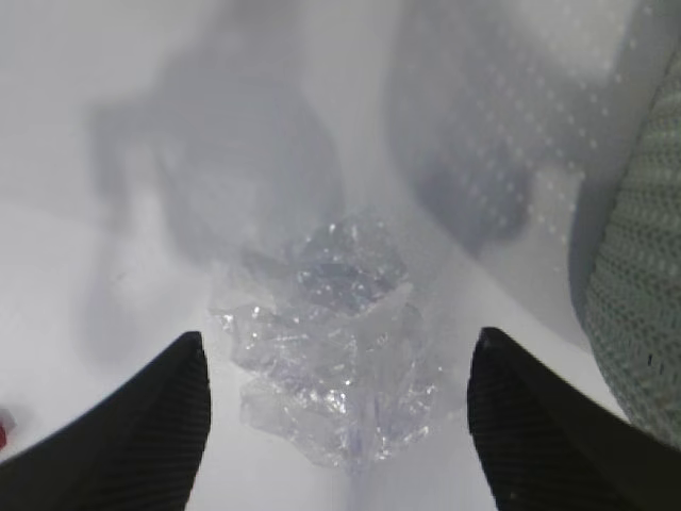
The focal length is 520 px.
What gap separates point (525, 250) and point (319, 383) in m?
0.082

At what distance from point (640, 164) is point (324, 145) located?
0.096 m

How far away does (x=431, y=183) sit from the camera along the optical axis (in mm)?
167

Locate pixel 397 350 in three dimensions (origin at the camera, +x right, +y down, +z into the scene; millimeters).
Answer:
(18, 39, 176)

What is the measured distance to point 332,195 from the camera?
165 millimetres

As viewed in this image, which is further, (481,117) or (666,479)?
(481,117)

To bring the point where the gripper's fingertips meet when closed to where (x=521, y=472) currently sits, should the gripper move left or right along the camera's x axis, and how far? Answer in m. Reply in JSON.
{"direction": "right", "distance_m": 0.033}

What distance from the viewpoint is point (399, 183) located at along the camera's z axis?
0.166 m

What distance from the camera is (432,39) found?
0.523 ft

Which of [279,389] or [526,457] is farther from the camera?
[279,389]

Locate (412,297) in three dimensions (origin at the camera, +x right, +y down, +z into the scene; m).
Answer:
(0.023, 0.021, 0.173)

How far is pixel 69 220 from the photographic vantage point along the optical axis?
0.160 meters

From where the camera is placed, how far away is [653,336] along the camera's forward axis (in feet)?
0.421

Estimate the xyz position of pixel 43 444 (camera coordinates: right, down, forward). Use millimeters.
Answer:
(-43, 30, 76)

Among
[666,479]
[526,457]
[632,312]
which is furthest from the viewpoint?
[632,312]

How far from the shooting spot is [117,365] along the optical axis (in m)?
0.169

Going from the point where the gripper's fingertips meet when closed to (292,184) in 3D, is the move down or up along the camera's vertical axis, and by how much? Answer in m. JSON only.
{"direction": "up", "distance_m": 0.041}

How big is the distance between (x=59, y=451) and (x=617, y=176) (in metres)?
0.169

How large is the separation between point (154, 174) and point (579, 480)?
0.136 metres

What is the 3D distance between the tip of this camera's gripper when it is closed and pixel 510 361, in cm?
3.9

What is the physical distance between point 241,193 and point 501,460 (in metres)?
0.104

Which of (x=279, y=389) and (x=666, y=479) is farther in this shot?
(x=279, y=389)

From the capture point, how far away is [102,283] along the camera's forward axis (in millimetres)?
164

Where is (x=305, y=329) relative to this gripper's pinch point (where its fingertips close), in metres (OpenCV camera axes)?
(-0.011, 0.006, 0.051)

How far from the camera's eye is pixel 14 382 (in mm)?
167

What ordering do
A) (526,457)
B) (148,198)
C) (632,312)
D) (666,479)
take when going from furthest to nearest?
(148,198)
(632,312)
(526,457)
(666,479)
